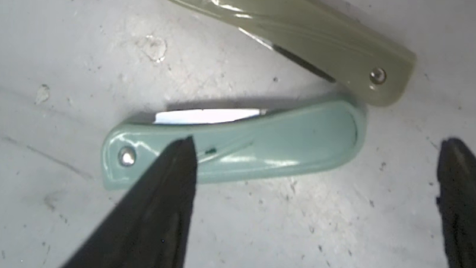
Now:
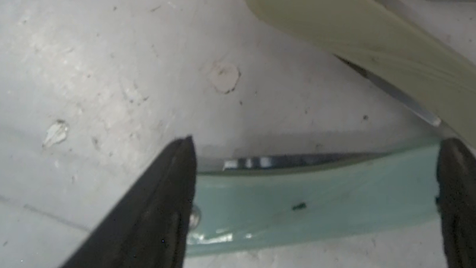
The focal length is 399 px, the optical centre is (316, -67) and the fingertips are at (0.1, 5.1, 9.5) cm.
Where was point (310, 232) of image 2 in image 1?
[222, 173]
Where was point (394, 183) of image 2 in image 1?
[296, 134]
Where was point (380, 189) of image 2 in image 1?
[283, 139]
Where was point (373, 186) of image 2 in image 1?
[276, 136]
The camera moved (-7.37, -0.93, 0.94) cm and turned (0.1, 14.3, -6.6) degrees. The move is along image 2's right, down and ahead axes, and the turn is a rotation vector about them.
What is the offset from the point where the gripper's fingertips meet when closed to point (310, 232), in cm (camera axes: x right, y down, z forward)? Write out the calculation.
Same point in image 1: (222, 173)
Lens distortion: small
With the camera's turn undone = (222, 173) rotated by (-0.1, -14.3, 6.6) degrees = (76, 180)
Shift in x = 76 - 310 = -234 px
Pixels from centre = 76 - 316 = -240 px
Depth = (focal length * move right - pixels from centre * move ahead) / shift = (399 * (-7.37) - (-240) * 0.94) / (-234) = (-2940.63 - (-225.6)) / (-234) = -2715.03 / (-234) = 11.6 cm
Right of the camera: about -0.2 cm
Down from the camera: about 8.1 cm
From the fingertips = (right, down, depth) - fingertips = (-0.2, 8.1, 11.6) - (0.1, 5.1, 9.5) = (-0.3, 3.0, 2.1) cm
If I closed now, would that point be between the fingertips? no
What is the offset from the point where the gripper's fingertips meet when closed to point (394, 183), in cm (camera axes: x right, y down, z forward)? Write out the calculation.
Same point in image 1: (296, 134)
Lens distortion: small
With the camera's turn undone = (296, 134) rotated by (-0.1, -14.3, 6.6) degrees = (168, 136)
Shift in x = 168 - 394 = -226 px
Pixels from centre = 168 - 316 = -148 px
Depth = (focal length * move right - pixels from centre * move ahead) / shift = (399 * (-7.37) - (-148) * 0.94) / (-226) = (-2940.63 - (-139.12)) / (-226) = -2801.51 / (-226) = 12.4 cm
Right of the camera: about 2.4 cm
Down from the camera: about 7.3 cm
From the fingertips = (right, down, depth) - fingertips = (2.4, 7.3, 12.4) - (0.1, 5.1, 9.5) = (2.3, 2.2, 2.9) cm
If I closed now, would that point be between the fingertips? no
